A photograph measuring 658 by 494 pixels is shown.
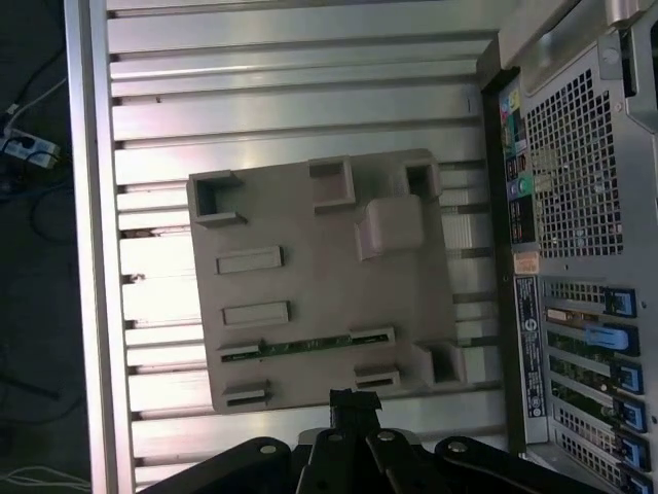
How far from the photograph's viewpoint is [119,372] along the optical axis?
1.155 ft

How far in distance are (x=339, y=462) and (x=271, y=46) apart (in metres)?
0.36

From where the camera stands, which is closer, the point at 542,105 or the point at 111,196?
the point at 542,105

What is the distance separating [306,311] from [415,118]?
0.646ft

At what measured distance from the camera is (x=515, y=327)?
1.138 feet

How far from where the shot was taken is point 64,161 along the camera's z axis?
46.14 inches

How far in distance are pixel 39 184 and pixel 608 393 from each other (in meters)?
1.39

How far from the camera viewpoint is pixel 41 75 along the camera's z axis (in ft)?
3.92

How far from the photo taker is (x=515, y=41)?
0.29 metres

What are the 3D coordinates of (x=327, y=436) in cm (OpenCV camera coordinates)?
(0.0, 5.0, 11.1)

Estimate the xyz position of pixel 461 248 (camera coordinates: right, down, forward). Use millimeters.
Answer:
(119, -4, 363)

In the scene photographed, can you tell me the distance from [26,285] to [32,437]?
434mm

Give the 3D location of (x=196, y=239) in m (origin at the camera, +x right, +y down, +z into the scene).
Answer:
(-0.112, -0.012, 0.351)

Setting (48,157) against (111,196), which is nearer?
(111,196)

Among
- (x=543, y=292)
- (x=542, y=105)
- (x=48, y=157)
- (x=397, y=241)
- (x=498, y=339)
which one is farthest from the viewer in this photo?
(x=48, y=157)

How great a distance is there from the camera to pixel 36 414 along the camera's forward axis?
3.769 ft

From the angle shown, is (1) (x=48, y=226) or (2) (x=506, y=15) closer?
(2) (x=506, y=15)

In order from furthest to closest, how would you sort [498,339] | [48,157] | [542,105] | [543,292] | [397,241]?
[48,157] → [498,339] → [543,292] → [542,105] → [397,241]

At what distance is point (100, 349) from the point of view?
0.35 metres

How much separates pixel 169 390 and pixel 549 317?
326 mm

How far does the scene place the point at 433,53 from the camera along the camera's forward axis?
36.9 centimetres

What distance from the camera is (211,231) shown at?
35.1cm

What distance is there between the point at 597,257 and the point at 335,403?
0.19m
